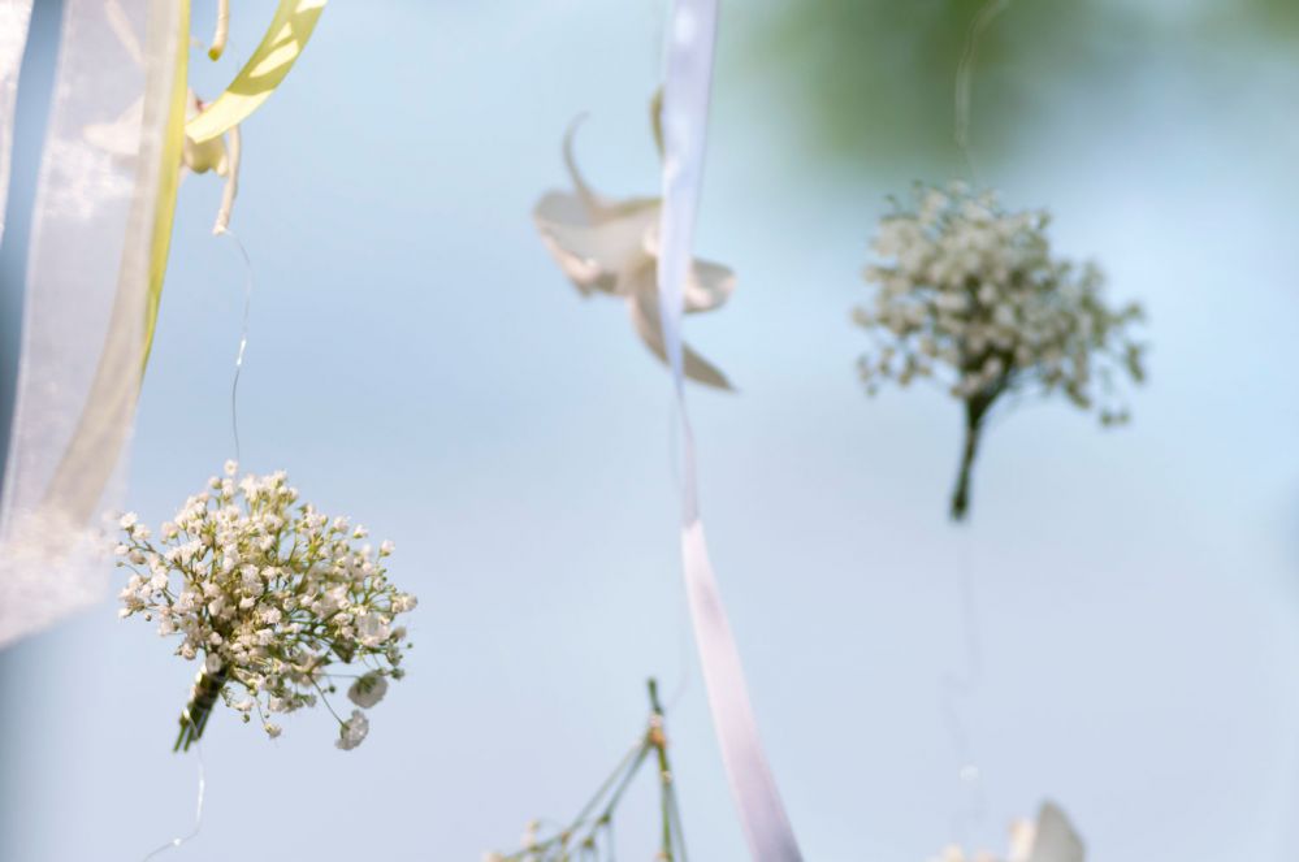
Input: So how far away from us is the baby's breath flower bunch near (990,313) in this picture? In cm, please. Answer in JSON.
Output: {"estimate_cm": 52.1}
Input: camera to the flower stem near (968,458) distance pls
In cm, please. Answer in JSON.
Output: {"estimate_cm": 53.6}
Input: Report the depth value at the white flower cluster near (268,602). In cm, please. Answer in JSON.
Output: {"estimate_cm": 38.2}
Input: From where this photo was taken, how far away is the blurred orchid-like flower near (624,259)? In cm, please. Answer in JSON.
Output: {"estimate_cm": 46.1}
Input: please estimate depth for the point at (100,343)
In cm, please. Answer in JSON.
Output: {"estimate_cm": 39.0}
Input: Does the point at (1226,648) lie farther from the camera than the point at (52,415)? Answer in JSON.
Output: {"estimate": true}
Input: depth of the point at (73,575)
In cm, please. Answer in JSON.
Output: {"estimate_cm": 37.8}
